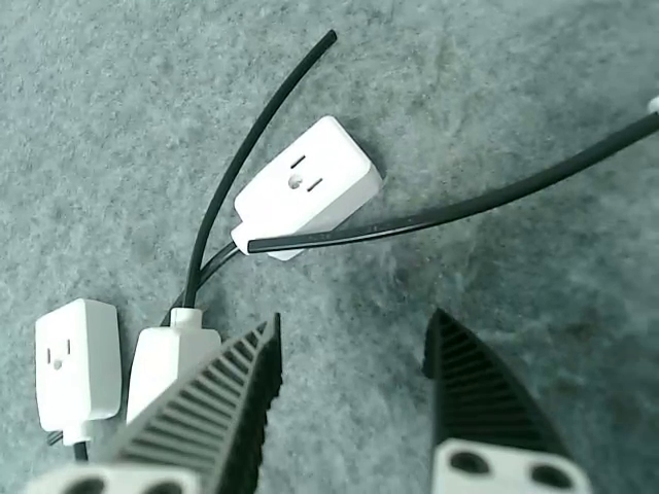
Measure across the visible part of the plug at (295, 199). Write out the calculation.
Physical size ~ 5.5 cm
Opposite edges: (239, 247), (359, 147)
Size in the image = sqrt((359 - 239)**2 + (247 - 147)**2) = 156 px
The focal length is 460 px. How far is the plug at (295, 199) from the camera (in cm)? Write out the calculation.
Depth = focal length * physical size / size in the image = 460 * 5.5 / 156 = 16.2 cm
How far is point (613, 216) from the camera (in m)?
0.139
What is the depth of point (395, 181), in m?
0.168
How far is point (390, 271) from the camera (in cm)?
15.8
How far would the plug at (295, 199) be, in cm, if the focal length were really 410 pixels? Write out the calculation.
Depth = focal length * physical size / size in the image = 410 * 5.5 / 156 = 14.5 cm
